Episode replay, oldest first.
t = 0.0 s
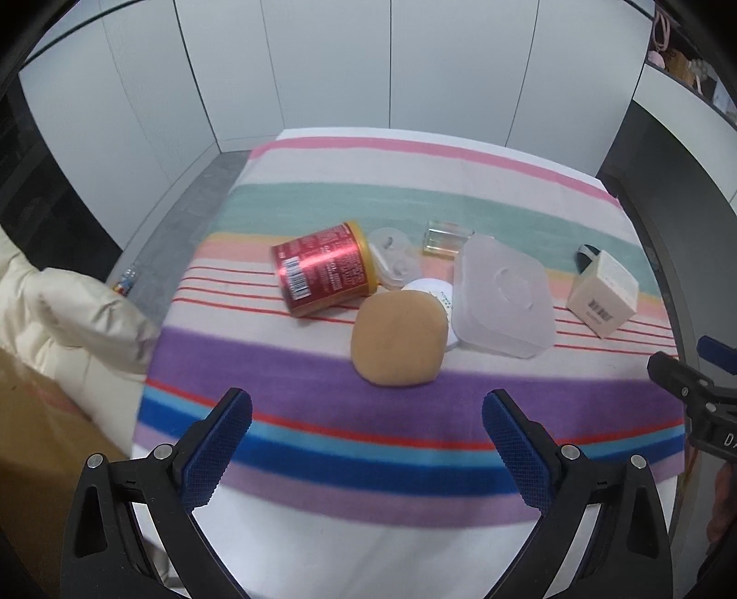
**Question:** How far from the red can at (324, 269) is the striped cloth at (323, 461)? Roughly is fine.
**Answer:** 5 inches

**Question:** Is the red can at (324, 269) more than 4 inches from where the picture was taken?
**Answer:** yes

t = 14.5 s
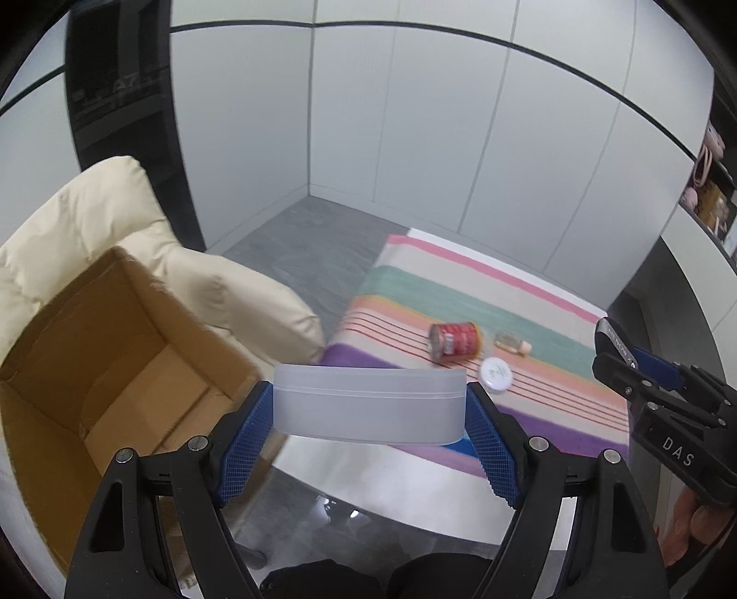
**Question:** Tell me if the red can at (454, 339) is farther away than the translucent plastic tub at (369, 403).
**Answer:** yes

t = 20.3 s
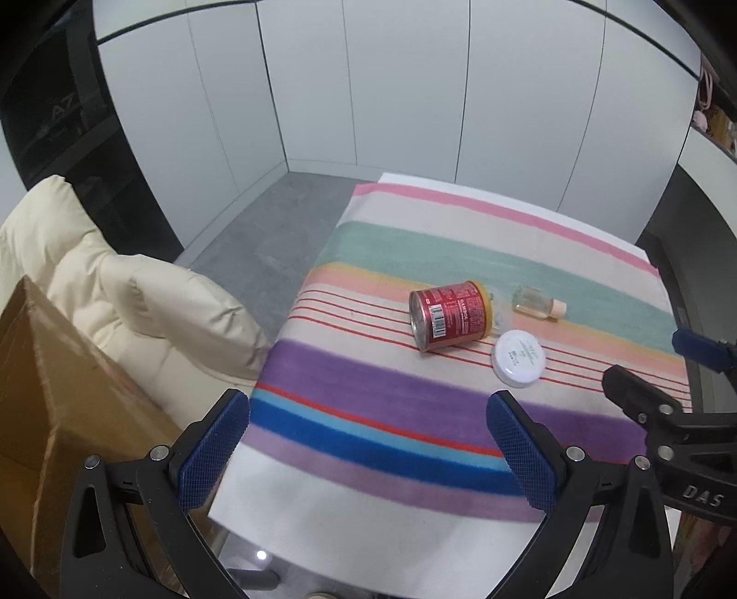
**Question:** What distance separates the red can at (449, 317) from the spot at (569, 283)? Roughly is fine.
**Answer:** 8 inches

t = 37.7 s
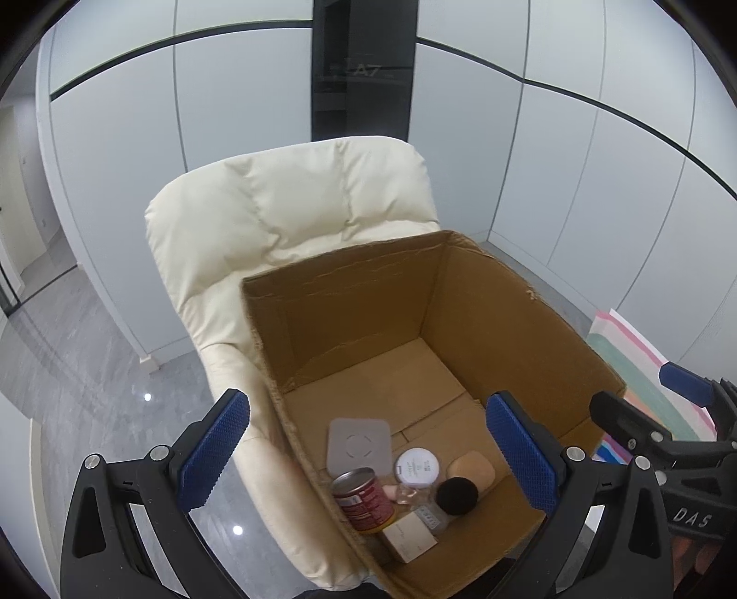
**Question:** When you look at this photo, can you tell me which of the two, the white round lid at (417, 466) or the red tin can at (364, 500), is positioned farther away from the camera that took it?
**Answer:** the white round lid

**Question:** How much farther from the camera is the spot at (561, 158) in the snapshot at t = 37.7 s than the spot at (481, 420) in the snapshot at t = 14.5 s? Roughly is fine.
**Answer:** 36 inches

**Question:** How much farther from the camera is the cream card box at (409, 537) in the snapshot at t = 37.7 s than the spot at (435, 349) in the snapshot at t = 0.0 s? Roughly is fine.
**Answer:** 2 inches

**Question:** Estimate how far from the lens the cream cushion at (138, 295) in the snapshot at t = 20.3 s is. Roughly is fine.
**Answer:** 10 inches

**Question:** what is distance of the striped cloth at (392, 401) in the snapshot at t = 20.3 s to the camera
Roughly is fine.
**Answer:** 9 inches

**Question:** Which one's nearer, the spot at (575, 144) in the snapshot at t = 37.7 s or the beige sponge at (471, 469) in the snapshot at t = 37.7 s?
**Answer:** the beige sponge at (471, 469) in the snapshot at t = 37.7 s

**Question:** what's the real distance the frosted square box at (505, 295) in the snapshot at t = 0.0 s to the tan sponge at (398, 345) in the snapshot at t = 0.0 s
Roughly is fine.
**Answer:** 3 inches

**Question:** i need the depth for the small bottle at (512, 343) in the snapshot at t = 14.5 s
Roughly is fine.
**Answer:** 17 inches

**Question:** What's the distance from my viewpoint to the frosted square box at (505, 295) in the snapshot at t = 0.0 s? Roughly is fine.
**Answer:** 7 inches

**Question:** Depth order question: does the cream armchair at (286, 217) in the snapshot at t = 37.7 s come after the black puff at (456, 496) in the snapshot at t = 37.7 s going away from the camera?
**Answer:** yes

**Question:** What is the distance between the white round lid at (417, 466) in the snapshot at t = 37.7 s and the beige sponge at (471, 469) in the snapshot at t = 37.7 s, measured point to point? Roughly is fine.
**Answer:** 3 inches

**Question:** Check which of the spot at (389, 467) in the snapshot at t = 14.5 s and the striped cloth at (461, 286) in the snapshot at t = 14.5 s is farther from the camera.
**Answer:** the striped cloth at (461, 286) in the snapshot at t = 14.5 s

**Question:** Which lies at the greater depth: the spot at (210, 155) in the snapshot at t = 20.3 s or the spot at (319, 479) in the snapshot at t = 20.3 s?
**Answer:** the spot at (210, 155) in the snapshot at t = 20.3 s

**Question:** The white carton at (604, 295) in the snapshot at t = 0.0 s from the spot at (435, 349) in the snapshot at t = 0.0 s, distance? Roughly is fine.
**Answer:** 6 inches

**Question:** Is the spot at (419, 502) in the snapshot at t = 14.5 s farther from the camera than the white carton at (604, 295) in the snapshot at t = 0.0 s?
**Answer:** yes

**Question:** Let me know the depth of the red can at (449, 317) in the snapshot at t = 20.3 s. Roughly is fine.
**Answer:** 9 inches

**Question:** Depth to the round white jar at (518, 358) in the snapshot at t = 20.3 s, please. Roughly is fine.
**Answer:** 9 inches

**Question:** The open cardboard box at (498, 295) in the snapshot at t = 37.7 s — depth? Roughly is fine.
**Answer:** 13 inches

